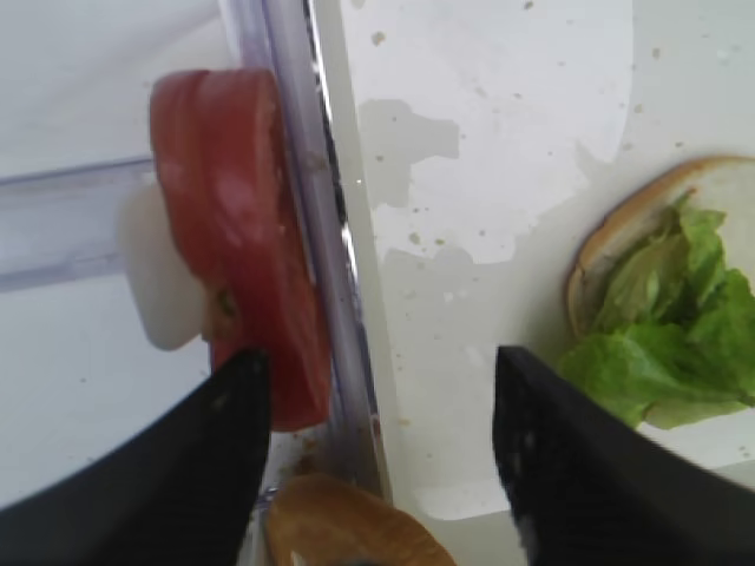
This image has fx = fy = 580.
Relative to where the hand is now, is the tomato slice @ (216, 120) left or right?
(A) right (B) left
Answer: B
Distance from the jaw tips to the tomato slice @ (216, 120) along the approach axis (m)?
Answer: 0.017 m.
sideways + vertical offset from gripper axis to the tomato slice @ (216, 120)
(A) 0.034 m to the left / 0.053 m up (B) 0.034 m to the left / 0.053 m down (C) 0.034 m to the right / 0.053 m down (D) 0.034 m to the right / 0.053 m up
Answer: A
